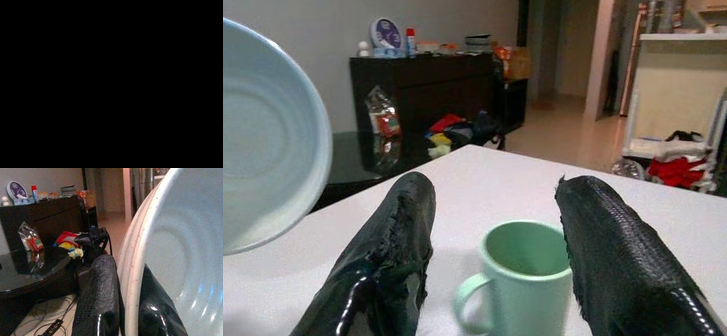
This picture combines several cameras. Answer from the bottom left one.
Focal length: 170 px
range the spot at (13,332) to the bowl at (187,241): 1.290 m
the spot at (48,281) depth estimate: 0.988 m
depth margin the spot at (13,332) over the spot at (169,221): 0.968 m
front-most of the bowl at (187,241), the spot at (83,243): The bowl at (187,241)
